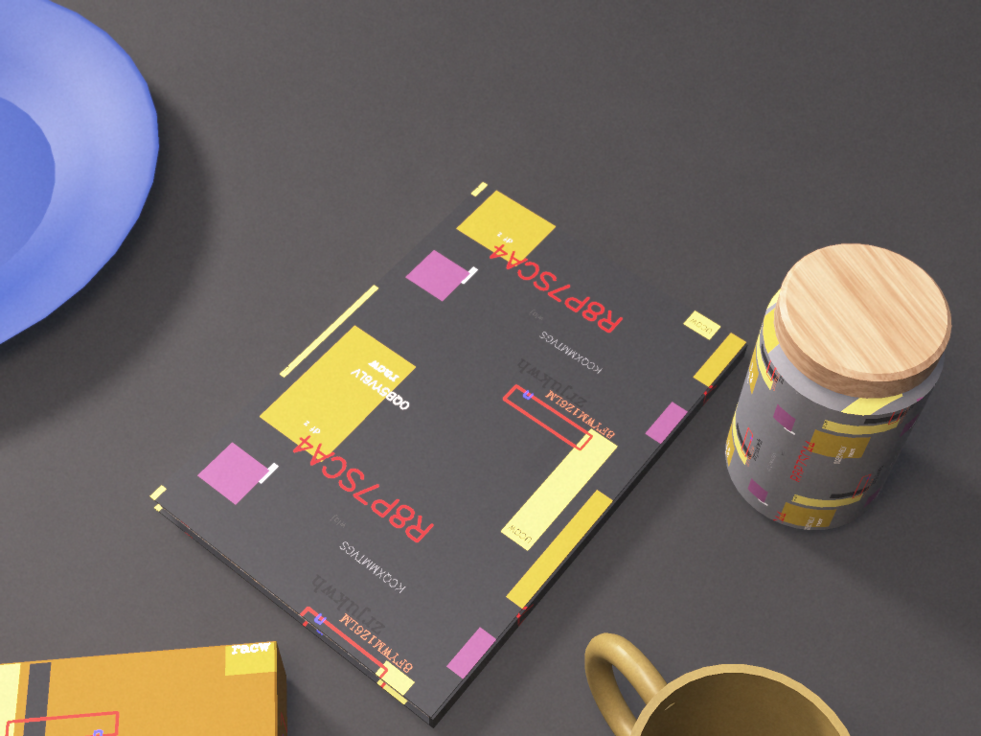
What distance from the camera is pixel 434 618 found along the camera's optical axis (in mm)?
543

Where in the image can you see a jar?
(836, 384)

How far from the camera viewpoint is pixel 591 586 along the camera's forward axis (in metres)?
0.56

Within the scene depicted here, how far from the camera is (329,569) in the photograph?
0.55 m

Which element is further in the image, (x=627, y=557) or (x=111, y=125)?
(x=111, y=125)

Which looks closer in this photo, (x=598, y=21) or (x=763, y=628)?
(x=763, y=628)

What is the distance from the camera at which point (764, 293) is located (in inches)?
25.58

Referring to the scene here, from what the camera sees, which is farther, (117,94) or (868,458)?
(117,94)

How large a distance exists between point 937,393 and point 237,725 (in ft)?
1.11

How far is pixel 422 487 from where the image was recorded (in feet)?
1.89

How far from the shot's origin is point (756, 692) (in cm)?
46.0

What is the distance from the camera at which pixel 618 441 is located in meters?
0.59

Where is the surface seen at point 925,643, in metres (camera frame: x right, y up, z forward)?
(0.174, -0.110, 0.553)

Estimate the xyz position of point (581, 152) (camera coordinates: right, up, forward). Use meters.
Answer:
(0.046, 0.109, 0.698)

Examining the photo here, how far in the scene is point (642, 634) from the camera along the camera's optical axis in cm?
55.3

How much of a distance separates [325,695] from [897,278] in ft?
0.88

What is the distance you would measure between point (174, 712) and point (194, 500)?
0.10m

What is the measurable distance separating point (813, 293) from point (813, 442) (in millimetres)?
58
